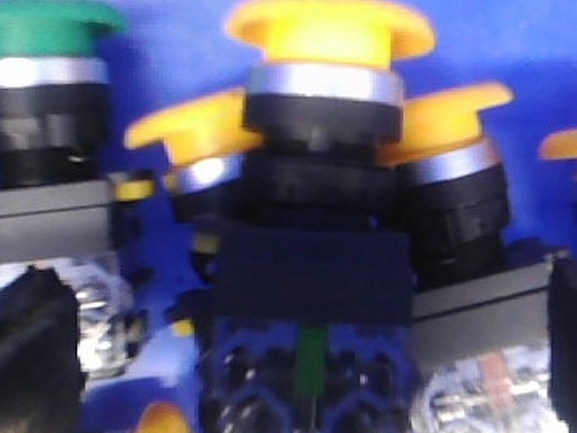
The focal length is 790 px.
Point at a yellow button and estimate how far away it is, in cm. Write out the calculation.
Location: (327, 28)
Opposite edges: (227, 22), (432, 35)
Span in the image = √((432 − 227)² + (35 − 22)²) = 205 px
True span ≈ 3.7 cm
Depth = focal length × true span / span in the image = 790 × 3.7 / 205 = 14.3 cm
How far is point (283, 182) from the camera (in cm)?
13.3
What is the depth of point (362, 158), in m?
0.139
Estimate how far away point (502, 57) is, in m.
0.190
